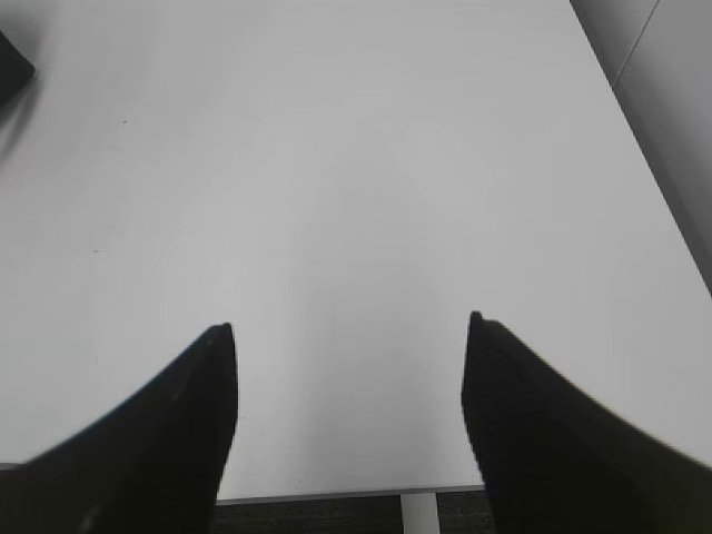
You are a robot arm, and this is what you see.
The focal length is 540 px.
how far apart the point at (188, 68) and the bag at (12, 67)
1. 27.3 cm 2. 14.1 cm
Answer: 2.
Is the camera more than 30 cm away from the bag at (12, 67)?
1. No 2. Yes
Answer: 2.
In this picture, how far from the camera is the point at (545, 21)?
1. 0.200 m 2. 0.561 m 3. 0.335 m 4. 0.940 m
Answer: 2.
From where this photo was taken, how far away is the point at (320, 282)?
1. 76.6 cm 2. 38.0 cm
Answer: 2.
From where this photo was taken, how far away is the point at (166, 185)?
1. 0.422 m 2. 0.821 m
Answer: 1.
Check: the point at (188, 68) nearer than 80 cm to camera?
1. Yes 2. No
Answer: 1.
